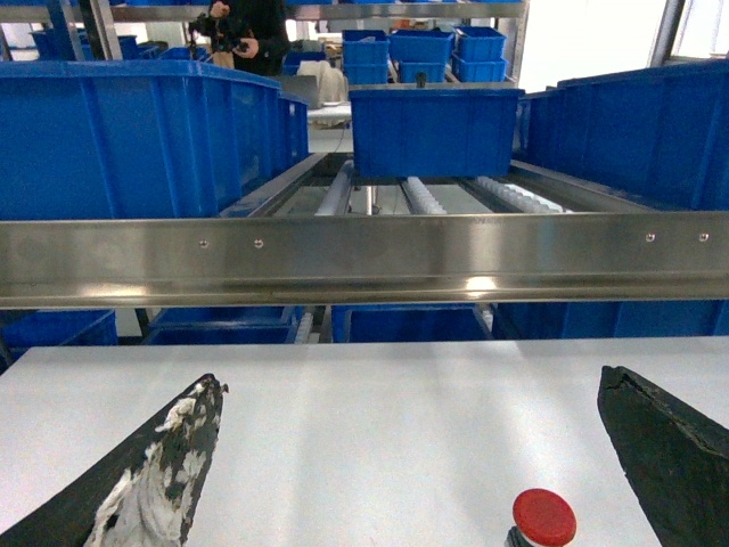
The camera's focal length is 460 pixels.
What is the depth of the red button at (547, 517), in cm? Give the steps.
Actual size ≈ 3.8 cm
Edge pixels: (513, 517), (575, 517)
Size in the image = 575 − 513 = 62 px
Distance = focal length × actual size ÷ size in the image = 460 × 3.8 ÷ 62 = 28.2 cm
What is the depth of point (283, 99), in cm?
86.4
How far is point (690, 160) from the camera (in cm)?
51.6
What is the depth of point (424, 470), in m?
0.405
